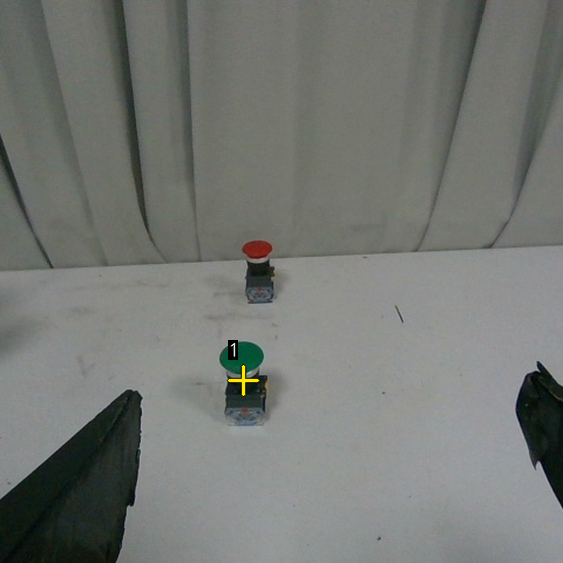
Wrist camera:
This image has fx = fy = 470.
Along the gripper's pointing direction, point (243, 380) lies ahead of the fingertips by 23.0 cm.
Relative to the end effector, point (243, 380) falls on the left.
